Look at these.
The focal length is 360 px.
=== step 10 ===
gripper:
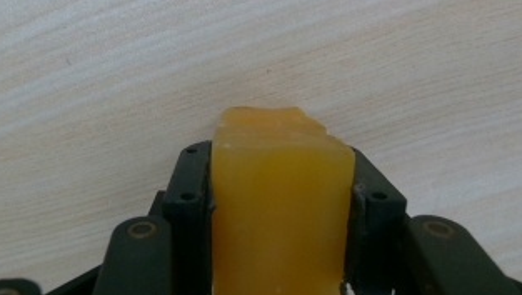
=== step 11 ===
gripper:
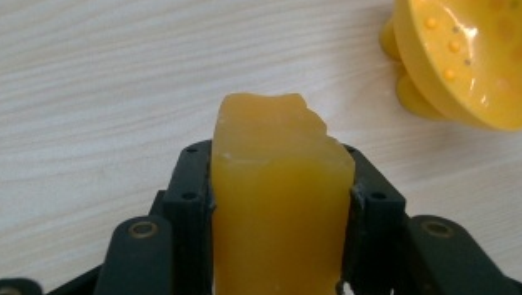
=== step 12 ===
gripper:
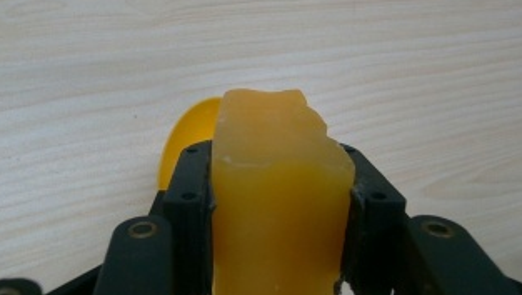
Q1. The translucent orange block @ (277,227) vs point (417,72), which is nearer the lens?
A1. the translucent orange block @ (277,227)

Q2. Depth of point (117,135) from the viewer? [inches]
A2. 8.4 in

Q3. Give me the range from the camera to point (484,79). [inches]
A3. 12.4 in

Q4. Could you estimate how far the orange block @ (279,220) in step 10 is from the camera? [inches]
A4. 3.1 in

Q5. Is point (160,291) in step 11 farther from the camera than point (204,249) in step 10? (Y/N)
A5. N

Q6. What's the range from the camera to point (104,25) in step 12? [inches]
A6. 8.8 in

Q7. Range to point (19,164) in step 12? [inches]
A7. 7.6 in

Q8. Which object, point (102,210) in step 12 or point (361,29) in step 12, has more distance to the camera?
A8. point (361,29) in step 12

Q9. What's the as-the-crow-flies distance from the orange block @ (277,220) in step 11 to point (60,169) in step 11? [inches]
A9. 6.4 in

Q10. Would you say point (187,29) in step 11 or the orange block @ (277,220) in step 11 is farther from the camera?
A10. point (187,29) in step 11

